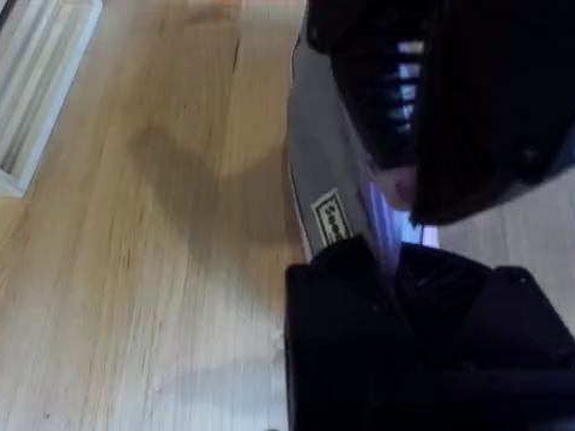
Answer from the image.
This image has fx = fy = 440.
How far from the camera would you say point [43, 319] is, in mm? 277 millimetres
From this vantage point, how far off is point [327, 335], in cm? 10.8 centimetres
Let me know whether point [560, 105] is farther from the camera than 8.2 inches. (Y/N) N
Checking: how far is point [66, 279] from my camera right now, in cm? 28.6 centimetres
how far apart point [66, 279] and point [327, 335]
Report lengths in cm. 23.7 centimetres
